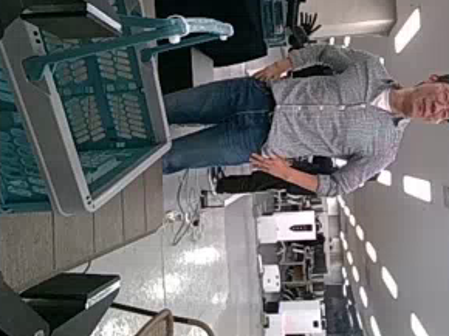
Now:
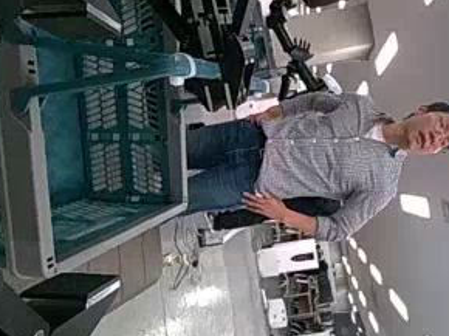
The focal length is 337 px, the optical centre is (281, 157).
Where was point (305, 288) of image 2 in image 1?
[301, 258]
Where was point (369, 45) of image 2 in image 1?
[391, 21]
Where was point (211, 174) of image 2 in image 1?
[220, 133]
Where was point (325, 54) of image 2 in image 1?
[345, 27]
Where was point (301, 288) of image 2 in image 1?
[296, 258]
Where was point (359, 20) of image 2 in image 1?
out of view
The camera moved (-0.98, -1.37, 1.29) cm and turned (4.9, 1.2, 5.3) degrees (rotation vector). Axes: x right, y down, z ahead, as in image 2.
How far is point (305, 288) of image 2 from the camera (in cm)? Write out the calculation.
Match in image 1: (301, 258)
Lens distortion: small
Corrected for the turn = (301, 258) rotated by (-4.9, -1.2, -5.3) degrees = (305, 288)
Shift in x = 305 - 305 = 0 px, too small to triangulate
Depth ≈ 734.7 cm
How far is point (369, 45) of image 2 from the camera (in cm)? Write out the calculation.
Match in image 1: (391, 21)
Lens distortion: small
Corrected for the turn = (391, 21) rotated by (-4.9, -1.2, -5.3) degrees = (369, 45)
Shift in x = 369 - 369 = 0 px, too small to triangulate
Depth ≈ 569.5 cm
